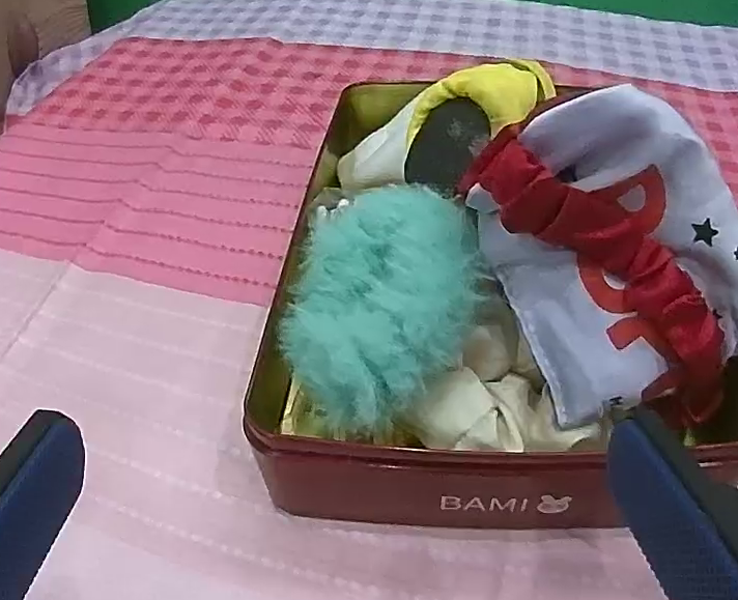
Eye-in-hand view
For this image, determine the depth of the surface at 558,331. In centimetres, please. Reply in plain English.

Depth: 19.7 centimeters.

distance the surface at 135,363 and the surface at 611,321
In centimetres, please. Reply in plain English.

20.5 centimeters

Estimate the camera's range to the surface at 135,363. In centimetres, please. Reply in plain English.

28.0 centimeters, roughly.

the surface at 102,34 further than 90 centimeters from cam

No.

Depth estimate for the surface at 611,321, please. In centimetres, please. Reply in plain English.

About 19.3 centimeters.

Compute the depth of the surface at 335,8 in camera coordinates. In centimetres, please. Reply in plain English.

57.3 centimeters, roughly.

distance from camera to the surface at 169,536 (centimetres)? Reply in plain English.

Roughly 22.0 centimeters.

